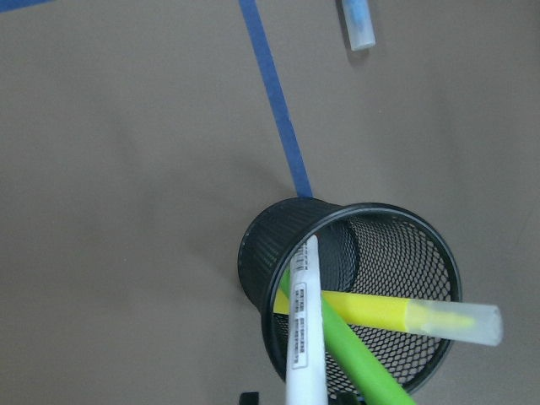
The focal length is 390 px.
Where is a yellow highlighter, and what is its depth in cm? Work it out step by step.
Pixel: (456, 321)
Opposite edges: (330, 305), (502, 326)
Size in the image = sqrt((502 - 330)**2 + (326 - 305)**2) = 173 px
Real size ~ 7.4 cm
Depth = focal length * real size / size in the image = 390 * 7.4 / 173 = 16.7 cm
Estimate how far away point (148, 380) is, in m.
0.240
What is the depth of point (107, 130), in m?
0.224
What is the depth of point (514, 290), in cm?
29.8
